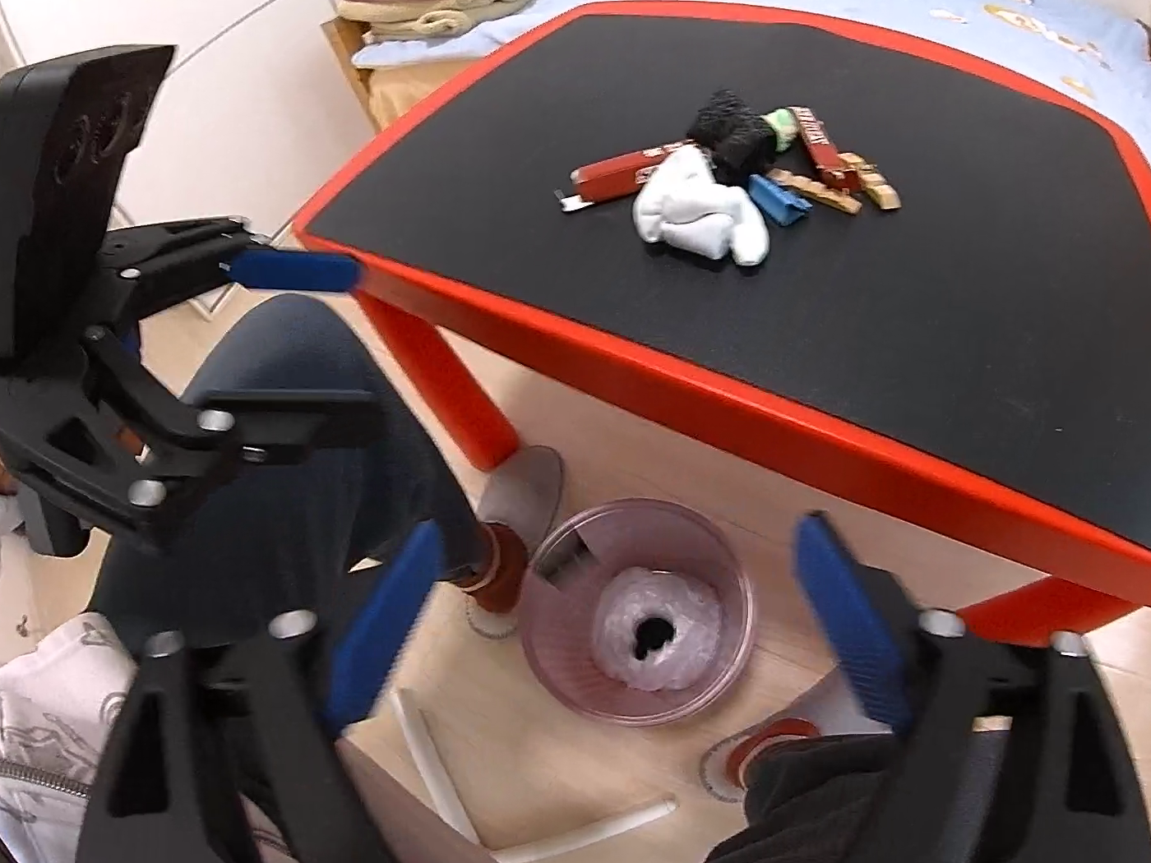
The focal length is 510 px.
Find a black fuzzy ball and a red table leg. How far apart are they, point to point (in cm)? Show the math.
Black fuzzy ball: pixel (654, 634), depth: about 55.8 cm
Red table leg: pixel (459, 407), depth: about 62.0 cm
Difference in the image plane: about 36.5 cm
Depth difference = 62.0 - 55.8 = 6.2 cm
Distance = sqrt(difference in the image plane^2 + depth difference^2) = sqrt(36.5^2 + 6.2^2) = 37.0 cm
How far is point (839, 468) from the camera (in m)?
0.194
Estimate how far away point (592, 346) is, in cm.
22.8
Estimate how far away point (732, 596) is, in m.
0.455
